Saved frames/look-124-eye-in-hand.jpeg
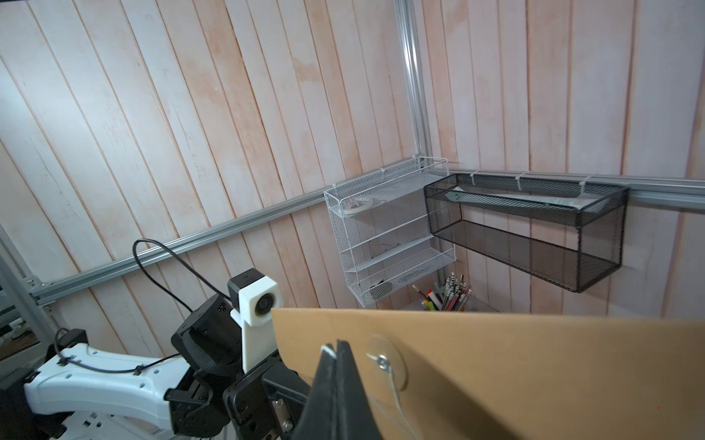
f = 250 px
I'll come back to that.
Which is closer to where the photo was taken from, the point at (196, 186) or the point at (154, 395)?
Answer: The point at (154, 395)
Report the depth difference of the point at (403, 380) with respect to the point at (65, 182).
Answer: -16.6 inches
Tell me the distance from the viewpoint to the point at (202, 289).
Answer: 25.6 inches
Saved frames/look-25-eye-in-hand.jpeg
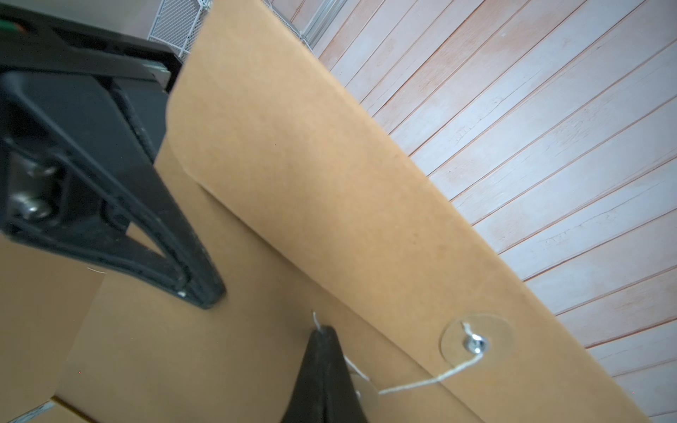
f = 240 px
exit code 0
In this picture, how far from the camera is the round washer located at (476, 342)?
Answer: 3.4 inches
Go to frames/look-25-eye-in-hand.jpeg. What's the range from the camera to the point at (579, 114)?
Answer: 18.0 inches
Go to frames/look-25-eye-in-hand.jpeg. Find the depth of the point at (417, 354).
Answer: 3.5 inches
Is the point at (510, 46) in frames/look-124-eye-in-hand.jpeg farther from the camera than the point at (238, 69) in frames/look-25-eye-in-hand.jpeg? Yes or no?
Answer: Yes
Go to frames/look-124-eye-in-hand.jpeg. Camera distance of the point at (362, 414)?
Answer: 2.4 inches
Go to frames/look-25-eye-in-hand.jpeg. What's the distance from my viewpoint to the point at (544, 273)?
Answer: 19.2 inches
